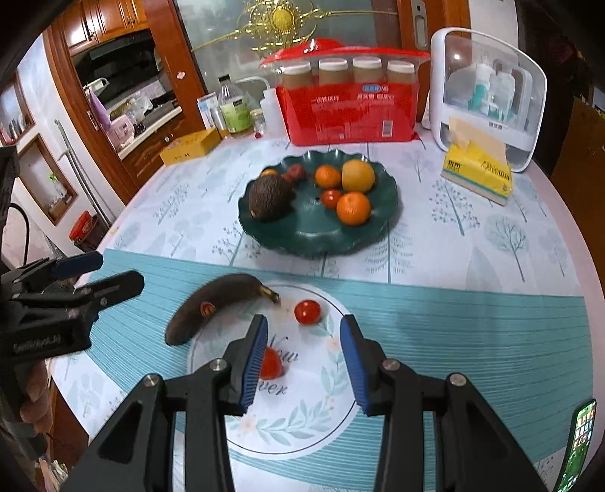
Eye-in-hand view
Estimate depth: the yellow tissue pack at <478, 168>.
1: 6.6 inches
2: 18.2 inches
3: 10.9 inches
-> 3
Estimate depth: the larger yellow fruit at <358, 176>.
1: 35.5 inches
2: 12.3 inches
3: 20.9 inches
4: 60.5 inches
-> 2
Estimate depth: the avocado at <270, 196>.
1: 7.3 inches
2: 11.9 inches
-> 2
